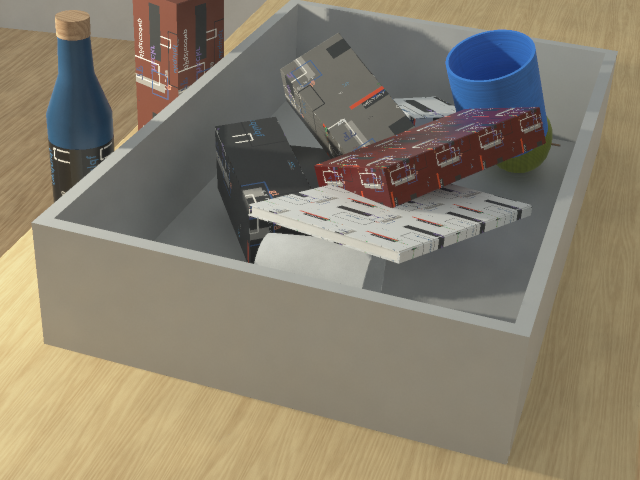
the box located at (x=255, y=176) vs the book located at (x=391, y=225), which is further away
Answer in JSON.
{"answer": "box"}

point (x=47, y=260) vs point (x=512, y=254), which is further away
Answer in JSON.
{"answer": "point (x=512, y=254)"}

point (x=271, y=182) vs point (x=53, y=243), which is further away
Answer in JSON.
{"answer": "point (x=271, y=182)"}

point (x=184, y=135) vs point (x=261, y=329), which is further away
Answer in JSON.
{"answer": "point (x=184, y=135)"}

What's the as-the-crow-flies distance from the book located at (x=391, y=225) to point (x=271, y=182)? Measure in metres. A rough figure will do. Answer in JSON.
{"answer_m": 0.18}

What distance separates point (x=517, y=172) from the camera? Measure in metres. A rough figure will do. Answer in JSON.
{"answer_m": 1.23}

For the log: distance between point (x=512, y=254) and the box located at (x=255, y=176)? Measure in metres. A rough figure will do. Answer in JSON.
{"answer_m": 0.27}

